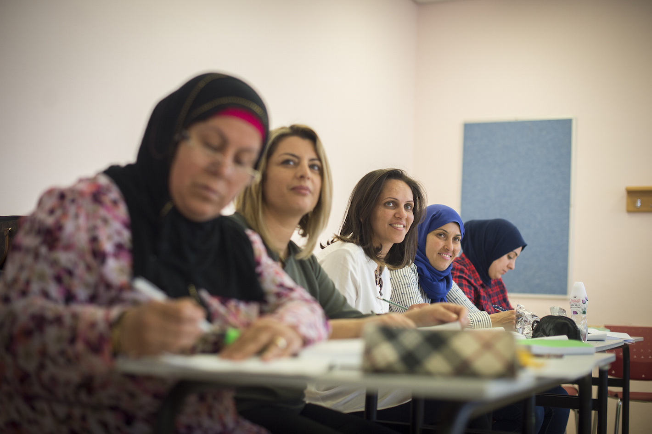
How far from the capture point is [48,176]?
7.45ft

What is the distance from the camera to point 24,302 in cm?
82

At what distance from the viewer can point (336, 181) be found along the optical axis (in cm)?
407

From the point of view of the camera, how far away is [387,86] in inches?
194

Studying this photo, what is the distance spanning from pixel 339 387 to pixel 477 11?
4.39 meters

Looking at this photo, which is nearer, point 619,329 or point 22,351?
point 22,351

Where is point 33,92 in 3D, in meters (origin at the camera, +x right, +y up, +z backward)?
(-1.13, 0.48, -2.19)

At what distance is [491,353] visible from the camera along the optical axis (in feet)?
2.54

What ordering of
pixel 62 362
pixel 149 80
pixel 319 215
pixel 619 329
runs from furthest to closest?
pixel 619 329 > pixel 149 80 > pixel 319 215 > pixel 62 362

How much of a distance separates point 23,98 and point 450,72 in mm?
4065

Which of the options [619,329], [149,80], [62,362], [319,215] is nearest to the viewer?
[62,362]

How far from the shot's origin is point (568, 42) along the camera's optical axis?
16.2 ft

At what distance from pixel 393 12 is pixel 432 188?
5.34ft

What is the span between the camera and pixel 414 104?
546 centimetres

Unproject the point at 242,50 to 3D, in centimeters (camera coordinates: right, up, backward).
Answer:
(-47, 94, -317)

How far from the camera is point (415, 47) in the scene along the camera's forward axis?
5.48 m

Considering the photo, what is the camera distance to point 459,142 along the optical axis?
5.26 meters

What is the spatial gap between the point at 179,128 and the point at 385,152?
3.93 metres

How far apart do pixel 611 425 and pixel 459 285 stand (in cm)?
199

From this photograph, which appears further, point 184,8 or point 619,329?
point 619,329

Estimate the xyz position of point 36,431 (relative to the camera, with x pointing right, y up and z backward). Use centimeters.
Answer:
(-46, -34, -90)

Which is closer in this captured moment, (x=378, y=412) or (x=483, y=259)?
(x=378, y=412)

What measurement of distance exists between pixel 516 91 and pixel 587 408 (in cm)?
416
